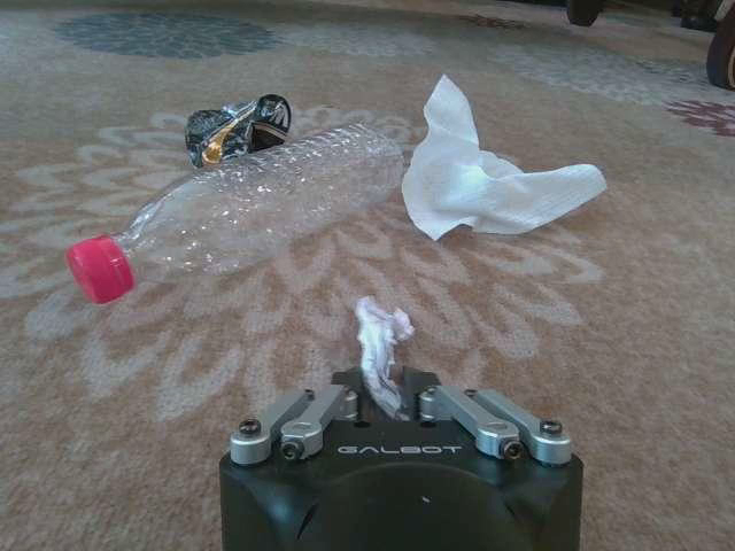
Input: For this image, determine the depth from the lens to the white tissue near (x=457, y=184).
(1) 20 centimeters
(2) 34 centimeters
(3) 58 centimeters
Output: (2)
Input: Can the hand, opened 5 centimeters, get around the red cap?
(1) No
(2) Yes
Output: (2)
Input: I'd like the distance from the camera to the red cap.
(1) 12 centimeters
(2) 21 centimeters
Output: (2)
